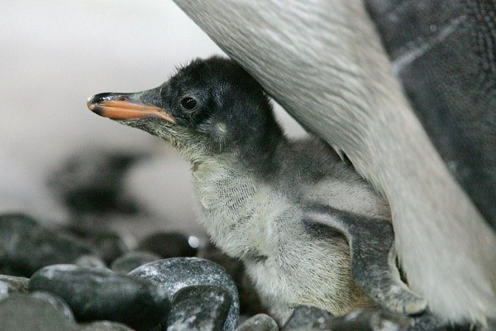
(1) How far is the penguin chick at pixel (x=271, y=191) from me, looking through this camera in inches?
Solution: 23.7in
